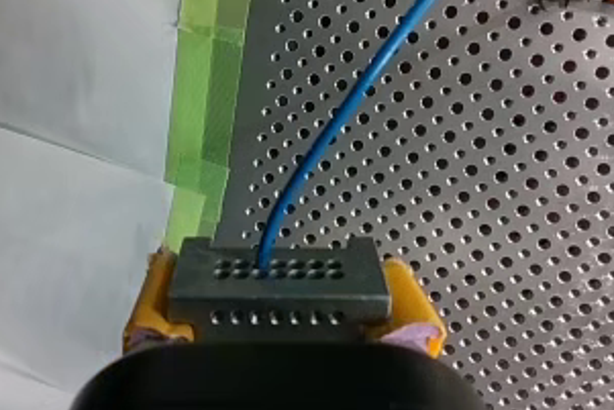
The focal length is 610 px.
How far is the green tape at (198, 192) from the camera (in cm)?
46.5
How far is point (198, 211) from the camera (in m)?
0.488
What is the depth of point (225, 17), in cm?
43.8
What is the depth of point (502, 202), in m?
0.429
